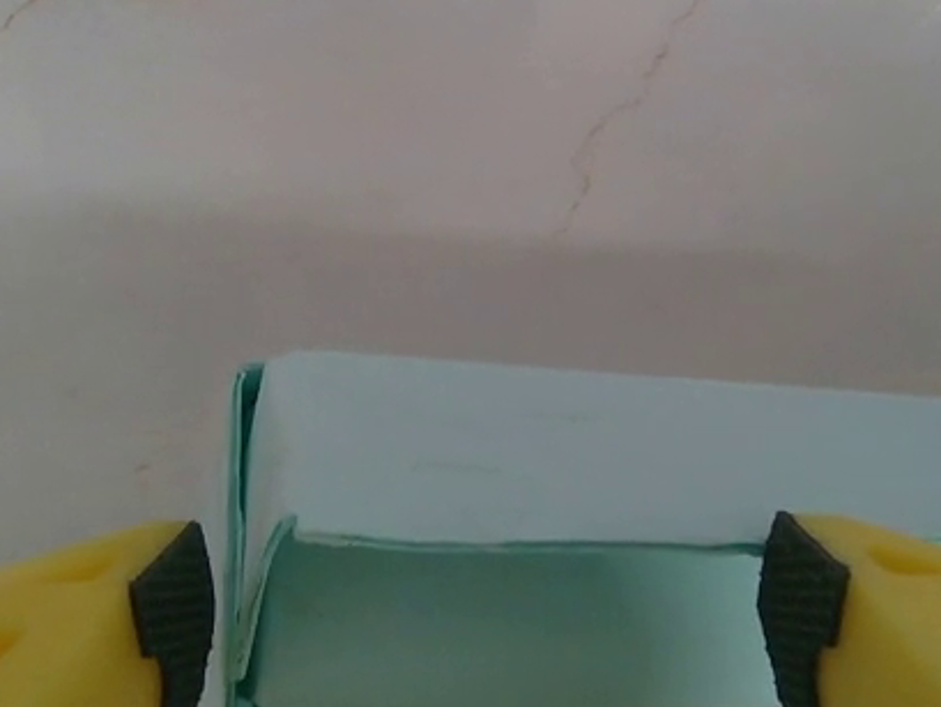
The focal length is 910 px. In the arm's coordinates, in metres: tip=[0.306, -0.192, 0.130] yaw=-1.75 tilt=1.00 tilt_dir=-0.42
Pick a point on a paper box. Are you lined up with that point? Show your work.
Paper box: pixel (458, 542)
Spot straight below the gripper: (488, 566)
Gap right in the image ≈ -0.004 m
Gap up in the image ≈ 0.001 m
Image right, in the arm's axes = (cos(yaw), sin(yaw)) = (cos(-1.75), sin(-1.75)) = (-0.178, -0.984)
Image up, in the arm's axes = (-sin(yaw), cos(yaw)) = (0.984, -0.178)
Move = gap right × image right + gap up × image up = -0.004 × (-0.178, -0.984) + 0.001 × (0.984, -0.178) = (0.002, 0.004) m
Target = tip + move = (0.306, -0.192) + (0.002, 0.004) = (0.308, -0.188) m
Distance to move = √(0.002² + 0.004²) = 0.004 m
Lined up (within 0.02 m)? 0.004 < 0.02, so yes
